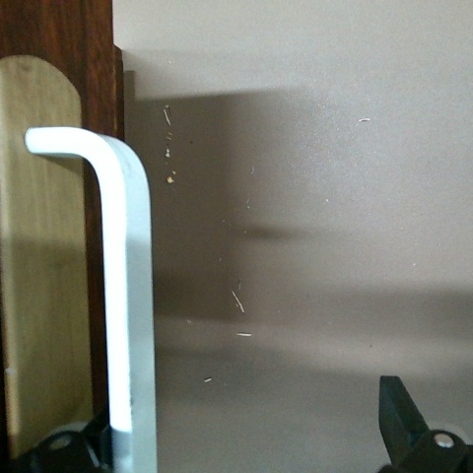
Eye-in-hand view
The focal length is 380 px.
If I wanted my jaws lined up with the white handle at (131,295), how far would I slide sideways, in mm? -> Left: 36 mm
